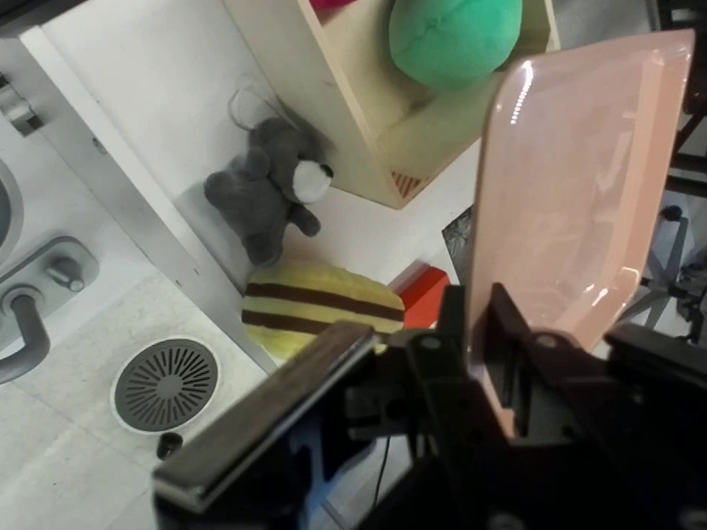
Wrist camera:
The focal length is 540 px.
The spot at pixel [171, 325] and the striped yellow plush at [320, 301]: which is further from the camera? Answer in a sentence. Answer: The spot at pixel [171, 325] is farther.
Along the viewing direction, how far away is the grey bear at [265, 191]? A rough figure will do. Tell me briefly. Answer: Somewhere near 25 centimetres.
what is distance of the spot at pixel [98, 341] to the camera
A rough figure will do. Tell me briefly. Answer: 109 centimetres, roughly.
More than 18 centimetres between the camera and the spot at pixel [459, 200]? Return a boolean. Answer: True
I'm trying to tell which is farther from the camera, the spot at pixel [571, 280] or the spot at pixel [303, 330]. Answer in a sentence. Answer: I think the spot at pixel [303, 330].
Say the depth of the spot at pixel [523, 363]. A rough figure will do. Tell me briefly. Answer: Approximately 13 centimetres.
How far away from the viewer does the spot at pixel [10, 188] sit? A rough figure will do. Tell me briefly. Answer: 53 centimetres or so.
